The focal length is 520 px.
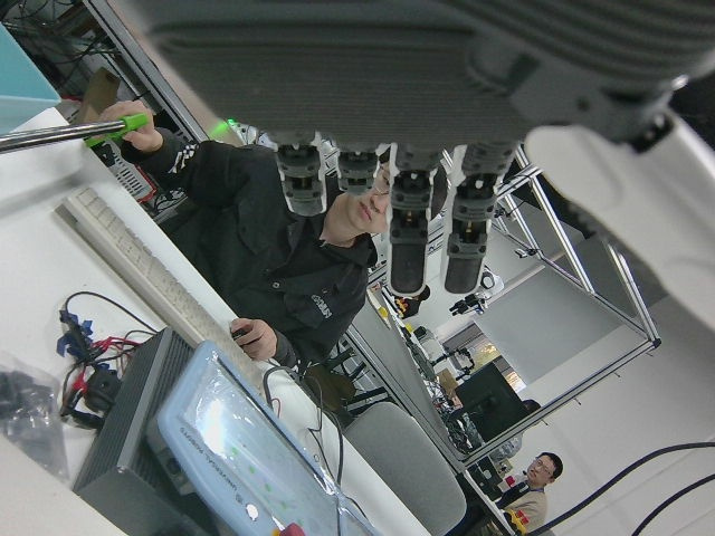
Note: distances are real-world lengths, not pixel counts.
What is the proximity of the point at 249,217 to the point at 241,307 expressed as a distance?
0.709 ft

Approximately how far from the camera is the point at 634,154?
0.078 meters

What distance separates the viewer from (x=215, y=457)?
48.7 centimetres

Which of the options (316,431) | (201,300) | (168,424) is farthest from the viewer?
(316,431)

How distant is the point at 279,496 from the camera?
0.549 metres

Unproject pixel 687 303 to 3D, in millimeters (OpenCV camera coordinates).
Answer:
(57, 6, 89)

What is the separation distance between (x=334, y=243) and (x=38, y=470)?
92.4cm

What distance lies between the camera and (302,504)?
58.2 cm

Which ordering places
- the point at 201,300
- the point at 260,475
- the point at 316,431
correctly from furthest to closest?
the point at 316,431
the point at 201,300
the point at 260,475

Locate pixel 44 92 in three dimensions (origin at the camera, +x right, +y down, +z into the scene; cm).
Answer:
(-41.5, -22.9, 67.7)

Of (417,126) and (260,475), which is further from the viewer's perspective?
(260,475)

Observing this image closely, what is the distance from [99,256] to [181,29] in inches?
29.05

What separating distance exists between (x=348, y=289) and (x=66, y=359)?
78.3 cm

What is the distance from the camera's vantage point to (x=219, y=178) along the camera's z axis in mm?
1094

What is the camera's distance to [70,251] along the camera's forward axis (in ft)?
2.207

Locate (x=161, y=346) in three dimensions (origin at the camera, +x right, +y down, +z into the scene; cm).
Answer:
(-23.0, 9.4, 59.9)

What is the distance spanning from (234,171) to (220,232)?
0.451 ft

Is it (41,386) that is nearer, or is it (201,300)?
(41,386)

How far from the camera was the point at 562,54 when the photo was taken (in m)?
0.067

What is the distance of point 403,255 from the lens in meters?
0.219

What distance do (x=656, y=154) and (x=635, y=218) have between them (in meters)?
0.012

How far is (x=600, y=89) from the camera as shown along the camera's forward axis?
2.85 inches

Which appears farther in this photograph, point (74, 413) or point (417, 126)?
point (74, 413)
